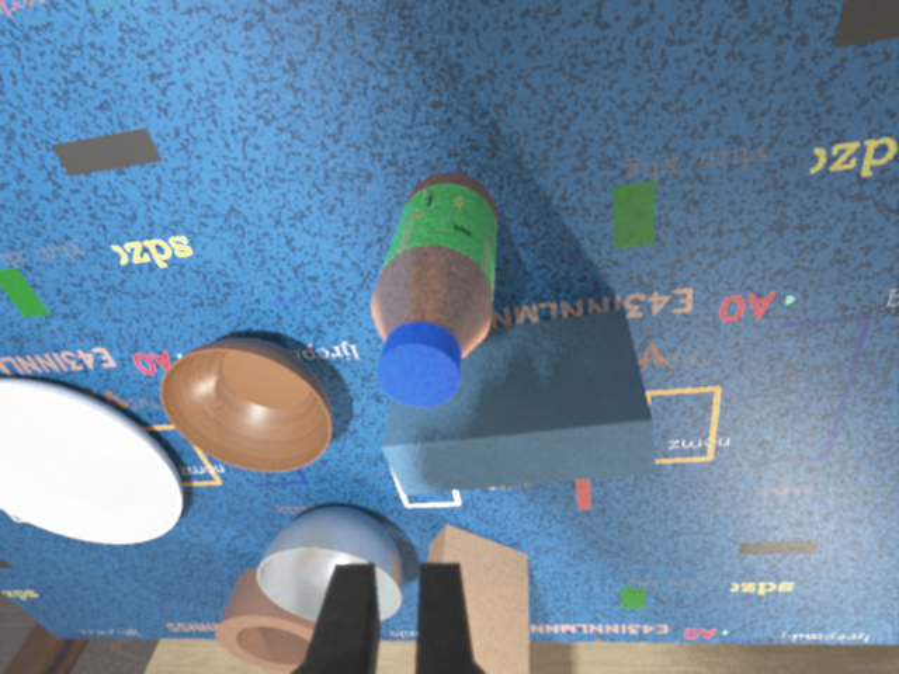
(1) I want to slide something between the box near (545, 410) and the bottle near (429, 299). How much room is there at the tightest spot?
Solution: 2.0 inches
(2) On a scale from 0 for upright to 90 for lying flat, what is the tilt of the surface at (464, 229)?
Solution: 0°
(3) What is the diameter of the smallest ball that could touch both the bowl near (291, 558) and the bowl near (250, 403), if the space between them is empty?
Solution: 2.6 inches
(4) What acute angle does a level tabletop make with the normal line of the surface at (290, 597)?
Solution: 4°
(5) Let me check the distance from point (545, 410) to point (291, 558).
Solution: 12.2 inches
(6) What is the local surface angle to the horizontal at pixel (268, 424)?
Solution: 49°
